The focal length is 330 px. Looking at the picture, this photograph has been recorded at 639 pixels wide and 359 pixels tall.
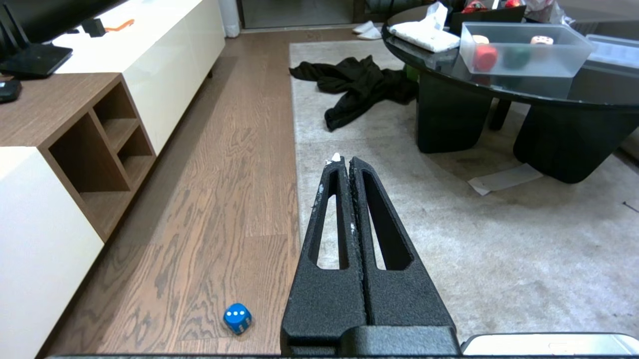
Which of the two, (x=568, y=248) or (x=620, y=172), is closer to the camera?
(x=568, y=248)

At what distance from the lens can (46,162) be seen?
63.1 centimetres

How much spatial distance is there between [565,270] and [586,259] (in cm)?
7.9

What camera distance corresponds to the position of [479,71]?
0.800 meters

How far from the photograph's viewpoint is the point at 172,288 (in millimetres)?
834

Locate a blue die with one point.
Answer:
(238, 318)

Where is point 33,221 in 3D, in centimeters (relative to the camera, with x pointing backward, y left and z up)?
(-59.8, 52.9, -7.6)

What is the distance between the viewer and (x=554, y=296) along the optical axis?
31.17 inches

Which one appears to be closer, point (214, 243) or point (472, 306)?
point (472, 306)

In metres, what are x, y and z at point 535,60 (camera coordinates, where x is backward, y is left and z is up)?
(-0.763, -0.511, 0.286)

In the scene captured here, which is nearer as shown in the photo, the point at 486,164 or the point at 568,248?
the point at 568,248

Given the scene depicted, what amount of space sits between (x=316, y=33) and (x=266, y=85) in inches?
38.13

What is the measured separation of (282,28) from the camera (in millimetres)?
2538

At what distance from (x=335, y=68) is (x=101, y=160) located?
116.2cm

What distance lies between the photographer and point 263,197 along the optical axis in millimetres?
1092

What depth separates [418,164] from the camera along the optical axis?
47.22 inches

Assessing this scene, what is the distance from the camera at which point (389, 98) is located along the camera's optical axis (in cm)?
158.7

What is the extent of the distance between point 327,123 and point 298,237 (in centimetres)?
59.8
